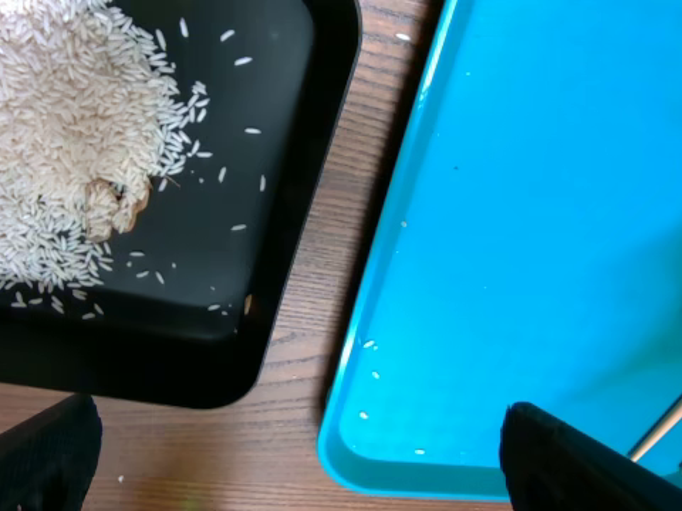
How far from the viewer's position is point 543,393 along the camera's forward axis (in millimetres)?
294

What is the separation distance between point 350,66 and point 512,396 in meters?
0.227

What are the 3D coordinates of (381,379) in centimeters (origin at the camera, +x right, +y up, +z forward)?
(2.3, -7.1, 26.7)

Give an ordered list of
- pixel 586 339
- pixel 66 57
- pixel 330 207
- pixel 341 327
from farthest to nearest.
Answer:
pixel 586 339 > pixel 341 327 > pixel 330 207 > pixel 66 57

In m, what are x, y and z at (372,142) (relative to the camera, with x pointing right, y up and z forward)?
(0.014, 0.051, 0.209)

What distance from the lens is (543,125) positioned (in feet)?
0.709

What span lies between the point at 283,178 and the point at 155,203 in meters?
0.058

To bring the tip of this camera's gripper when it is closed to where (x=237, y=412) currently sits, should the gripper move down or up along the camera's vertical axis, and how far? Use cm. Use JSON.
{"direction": "down", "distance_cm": 5.8}

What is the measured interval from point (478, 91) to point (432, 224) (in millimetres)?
63

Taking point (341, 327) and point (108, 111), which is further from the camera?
point (341, 327)

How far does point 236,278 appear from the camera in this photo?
0.224 m

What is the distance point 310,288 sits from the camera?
237mm

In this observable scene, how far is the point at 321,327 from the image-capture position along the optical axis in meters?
0.249

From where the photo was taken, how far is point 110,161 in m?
0.185

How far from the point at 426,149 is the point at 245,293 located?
0.109 metres

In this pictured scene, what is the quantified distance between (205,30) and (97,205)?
0.086 metres

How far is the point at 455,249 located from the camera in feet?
0.780

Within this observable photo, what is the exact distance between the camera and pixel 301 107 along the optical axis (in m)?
0.191

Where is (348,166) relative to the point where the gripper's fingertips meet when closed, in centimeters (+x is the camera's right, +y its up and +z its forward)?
(1.2, 7.4, 11.7)

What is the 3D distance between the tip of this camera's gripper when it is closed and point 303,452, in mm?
215

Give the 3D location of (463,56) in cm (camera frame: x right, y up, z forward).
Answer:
(5.1, 8.3, 19.6)

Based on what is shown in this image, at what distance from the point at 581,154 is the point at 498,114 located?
0.161 feet

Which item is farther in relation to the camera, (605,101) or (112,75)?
(605,101)

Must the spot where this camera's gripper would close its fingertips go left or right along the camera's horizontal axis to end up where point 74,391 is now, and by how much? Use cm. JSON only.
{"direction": "left", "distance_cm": 10.5}

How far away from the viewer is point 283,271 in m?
0.186

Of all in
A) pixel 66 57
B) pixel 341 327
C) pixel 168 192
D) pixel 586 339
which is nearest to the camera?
pixel 66 57

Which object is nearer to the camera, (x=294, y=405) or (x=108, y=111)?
(x=108, y=111)
